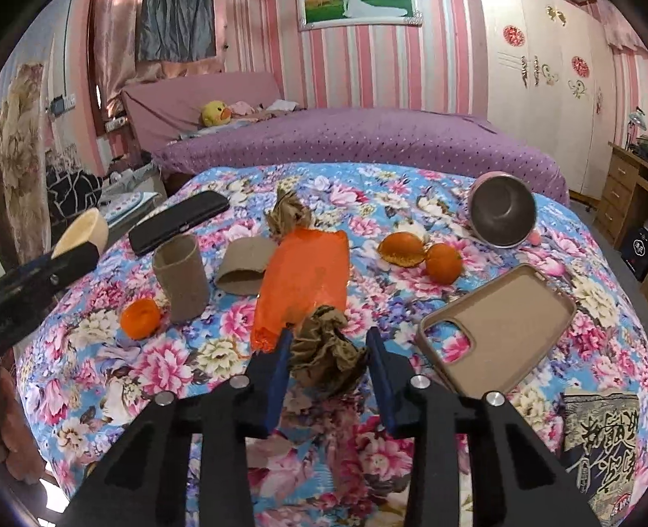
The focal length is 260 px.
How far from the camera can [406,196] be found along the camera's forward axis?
1.031ft

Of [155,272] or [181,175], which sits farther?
[181,175]

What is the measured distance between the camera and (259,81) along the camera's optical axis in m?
2.208

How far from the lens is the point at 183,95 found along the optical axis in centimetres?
138.3

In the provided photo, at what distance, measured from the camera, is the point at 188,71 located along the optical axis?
4.502 feet

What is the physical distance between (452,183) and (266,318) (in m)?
0.316

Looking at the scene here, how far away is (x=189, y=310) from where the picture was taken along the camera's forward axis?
18.2 cm

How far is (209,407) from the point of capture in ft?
0.198

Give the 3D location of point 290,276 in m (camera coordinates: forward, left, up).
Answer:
(0.195, 0.025, -0.010)

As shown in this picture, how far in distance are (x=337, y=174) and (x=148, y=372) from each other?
1.144ft

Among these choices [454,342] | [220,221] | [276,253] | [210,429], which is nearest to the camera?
[210,429]

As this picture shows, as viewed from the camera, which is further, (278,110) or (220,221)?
(278,110)

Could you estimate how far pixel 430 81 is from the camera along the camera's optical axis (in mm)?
2009

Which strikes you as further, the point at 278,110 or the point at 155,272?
the point at 278,110

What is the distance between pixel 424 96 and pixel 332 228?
107.95 inches

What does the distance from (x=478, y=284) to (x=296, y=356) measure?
0.531ft

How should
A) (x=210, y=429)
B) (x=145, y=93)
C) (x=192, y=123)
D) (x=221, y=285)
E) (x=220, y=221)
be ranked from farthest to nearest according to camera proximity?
(x=192, y=123)
(x=145, y=93)
(x=220, y=221)
(x=221, y=285)
(x=210, y=429)

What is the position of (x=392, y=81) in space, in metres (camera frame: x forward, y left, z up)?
(2.153, -0.713, 1.924)

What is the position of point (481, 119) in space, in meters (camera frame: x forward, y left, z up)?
(1.584, -1.291, 1.194)

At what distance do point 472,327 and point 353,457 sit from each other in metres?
0.115

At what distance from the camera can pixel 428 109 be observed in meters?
2.212

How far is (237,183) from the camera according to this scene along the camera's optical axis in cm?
40.0

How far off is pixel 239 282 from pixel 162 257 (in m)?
0.069
